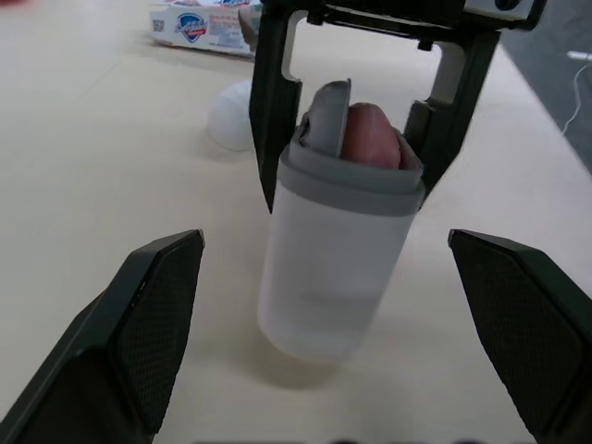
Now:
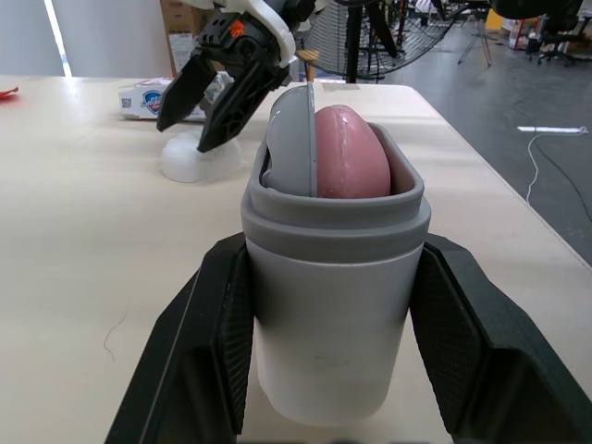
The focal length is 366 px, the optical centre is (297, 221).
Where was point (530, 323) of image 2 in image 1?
on the gripper
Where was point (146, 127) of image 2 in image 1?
[180, 58]
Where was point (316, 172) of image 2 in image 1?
moved
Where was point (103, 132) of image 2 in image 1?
[132, 64]
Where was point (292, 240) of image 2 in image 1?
moved
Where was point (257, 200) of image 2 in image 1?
moved
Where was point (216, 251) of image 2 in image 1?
on the gripper
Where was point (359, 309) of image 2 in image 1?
moved
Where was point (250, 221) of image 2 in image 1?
moved
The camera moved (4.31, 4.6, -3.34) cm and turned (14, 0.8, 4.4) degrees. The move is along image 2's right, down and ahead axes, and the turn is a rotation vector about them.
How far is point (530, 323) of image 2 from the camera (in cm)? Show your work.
Same point in image 1: it moves with the camera, so can't triangulate
Depth ~ 6.2 cm
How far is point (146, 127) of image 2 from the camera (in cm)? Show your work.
Same point in image 1: (180, 58)
Lens distortion: small
With the camera's turn undone = (180, 58) rotated by (-14, -0.8, -4.4) degrees = (175, 165)
Disparity in y = 165 - 127 = 38 px
Pixels from centre = 165 - 221 = -56 px
Depth = (focal length * move down - pixels from centre * move ahead) / disparity = (366 * 4.6 - (-56) * (-3.34)) / 38 = (1683.6 - 187.04) / 38 = 1496.56 / 38 = 39.4 cm
